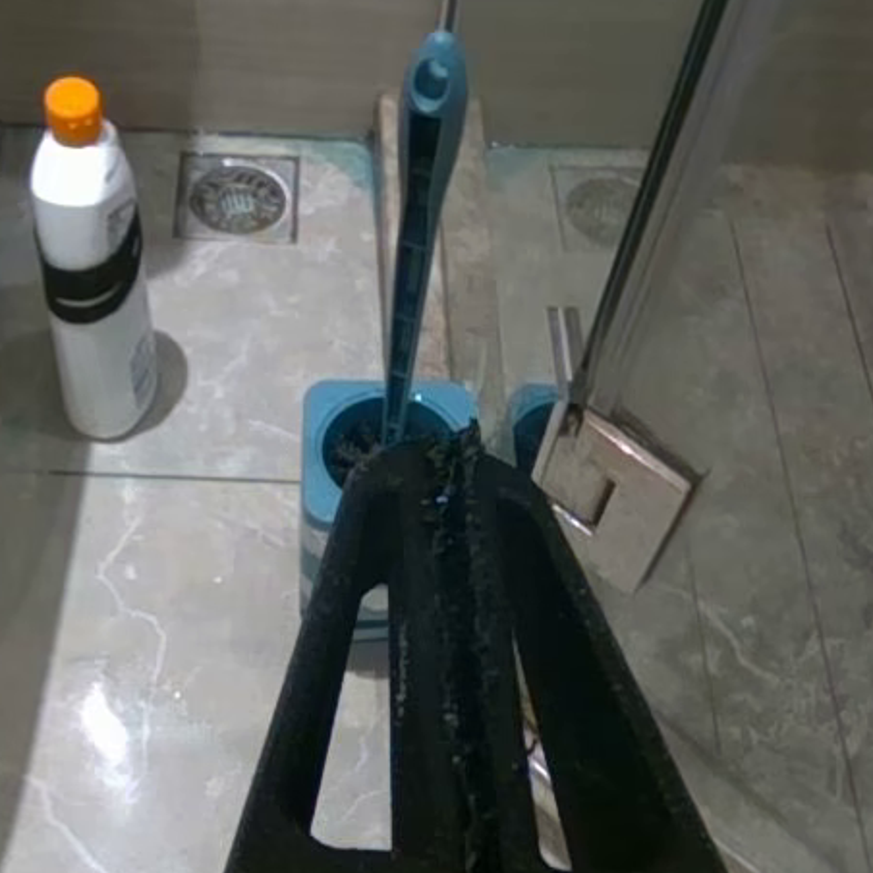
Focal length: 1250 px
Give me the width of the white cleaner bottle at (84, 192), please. The white cleaner bottle at (84, 192): about 5.8 centimeters.
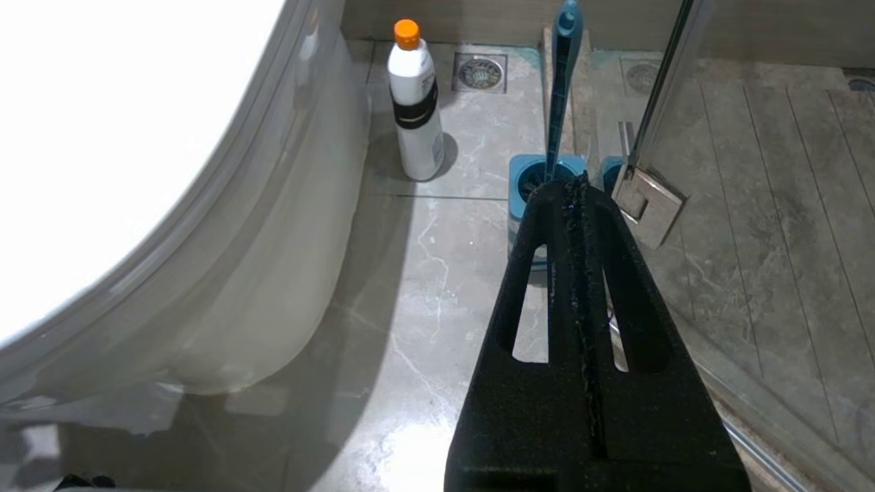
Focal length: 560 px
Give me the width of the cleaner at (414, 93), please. The cleaner at (414, 93): about 5.9 centimeters.
